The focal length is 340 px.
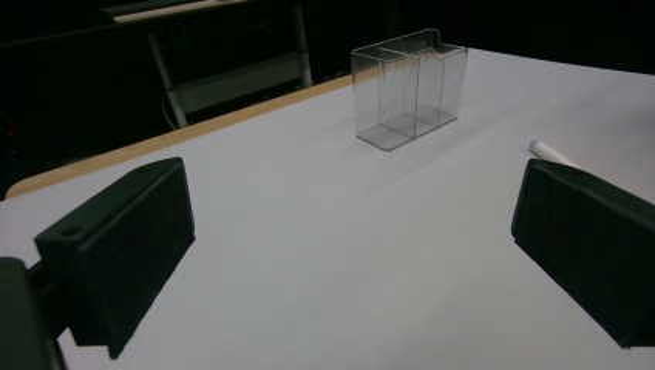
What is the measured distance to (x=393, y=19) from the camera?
5.167 feet

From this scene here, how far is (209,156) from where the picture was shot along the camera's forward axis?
42.2cm

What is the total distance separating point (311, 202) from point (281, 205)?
1.12 inches

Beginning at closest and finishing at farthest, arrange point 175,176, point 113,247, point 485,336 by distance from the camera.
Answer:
1. point 113,247
2. point 175,176
3. point 485,336

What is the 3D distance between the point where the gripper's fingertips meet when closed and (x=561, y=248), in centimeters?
5.8

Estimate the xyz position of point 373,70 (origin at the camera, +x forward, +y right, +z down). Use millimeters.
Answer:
(347, 47, -120)

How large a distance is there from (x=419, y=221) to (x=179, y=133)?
423 millimetres

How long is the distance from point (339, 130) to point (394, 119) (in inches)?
3.62

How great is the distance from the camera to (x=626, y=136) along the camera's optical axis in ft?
1.165

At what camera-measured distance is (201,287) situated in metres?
0.251

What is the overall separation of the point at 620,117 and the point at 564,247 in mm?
432

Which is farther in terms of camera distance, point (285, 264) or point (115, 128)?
point (115, 128)

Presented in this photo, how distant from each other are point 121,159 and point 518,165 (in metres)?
0.514

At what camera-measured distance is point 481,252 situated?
248mm

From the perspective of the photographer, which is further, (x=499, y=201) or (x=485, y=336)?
(x=499, y=201)

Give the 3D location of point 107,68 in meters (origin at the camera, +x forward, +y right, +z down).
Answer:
(1.708, -1.131, -0.601)

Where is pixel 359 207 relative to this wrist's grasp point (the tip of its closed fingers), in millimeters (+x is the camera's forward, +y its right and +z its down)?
(198, 19, 18)

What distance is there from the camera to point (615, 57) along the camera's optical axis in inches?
27.90

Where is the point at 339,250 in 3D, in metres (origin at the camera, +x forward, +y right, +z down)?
(0.267, 0.009, 0.052)

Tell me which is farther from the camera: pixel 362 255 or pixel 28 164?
pixel 28 164

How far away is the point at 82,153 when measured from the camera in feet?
6.051

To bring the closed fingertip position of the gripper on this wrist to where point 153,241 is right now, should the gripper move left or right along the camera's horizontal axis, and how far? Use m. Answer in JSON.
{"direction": "left", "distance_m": 0.049}

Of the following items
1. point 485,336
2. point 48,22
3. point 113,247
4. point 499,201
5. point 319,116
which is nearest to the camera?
point 113,247

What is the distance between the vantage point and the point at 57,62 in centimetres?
162.6

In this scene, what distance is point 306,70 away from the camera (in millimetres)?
2014

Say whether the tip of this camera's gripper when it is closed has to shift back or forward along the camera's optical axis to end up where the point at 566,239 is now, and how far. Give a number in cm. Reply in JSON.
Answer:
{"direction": "back", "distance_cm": 3.6}

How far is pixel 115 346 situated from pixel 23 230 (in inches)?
15.14
